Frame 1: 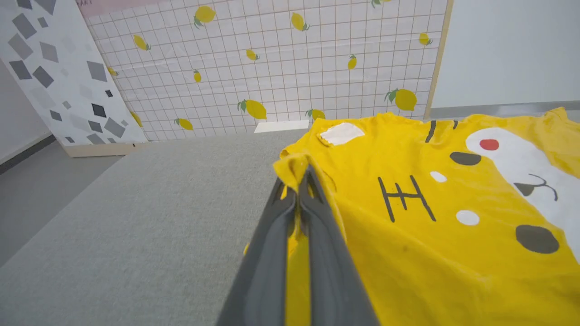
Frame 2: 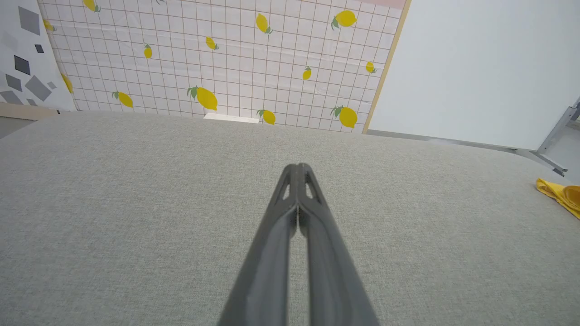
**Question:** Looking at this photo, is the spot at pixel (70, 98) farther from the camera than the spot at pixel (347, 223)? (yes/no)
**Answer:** Yes

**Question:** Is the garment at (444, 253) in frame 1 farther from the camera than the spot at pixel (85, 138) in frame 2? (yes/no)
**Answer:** No

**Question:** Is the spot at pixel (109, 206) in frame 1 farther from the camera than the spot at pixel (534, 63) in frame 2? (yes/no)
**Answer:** No

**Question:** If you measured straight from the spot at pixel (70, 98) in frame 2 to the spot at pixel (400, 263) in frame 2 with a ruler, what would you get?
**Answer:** ~1302 millimeters

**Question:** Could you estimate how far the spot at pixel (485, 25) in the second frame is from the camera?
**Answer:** ~898 millimeters

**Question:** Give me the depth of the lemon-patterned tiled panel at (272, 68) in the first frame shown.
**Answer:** ~831 millimeters

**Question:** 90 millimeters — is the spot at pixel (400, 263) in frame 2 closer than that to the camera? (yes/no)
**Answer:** No

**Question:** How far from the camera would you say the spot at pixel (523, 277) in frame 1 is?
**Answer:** ~159 millimeters

